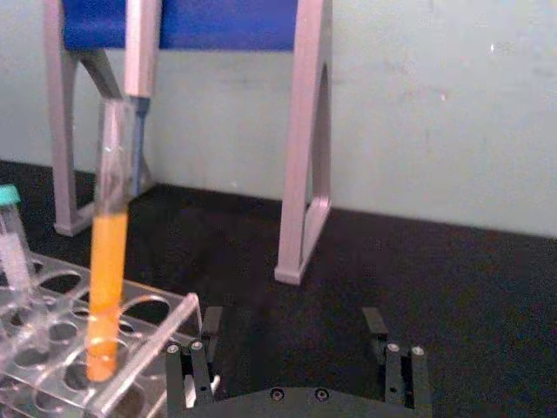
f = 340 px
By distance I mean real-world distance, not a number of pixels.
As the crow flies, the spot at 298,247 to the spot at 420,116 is twenty-two centimetres.
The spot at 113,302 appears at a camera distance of twenty-one centimetres.
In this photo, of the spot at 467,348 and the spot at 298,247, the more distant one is the spot at 298,247.
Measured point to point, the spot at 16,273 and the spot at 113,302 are eight centimetres apart.
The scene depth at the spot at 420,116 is forty centimetres.
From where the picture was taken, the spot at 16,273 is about twenty-two centimetres away.
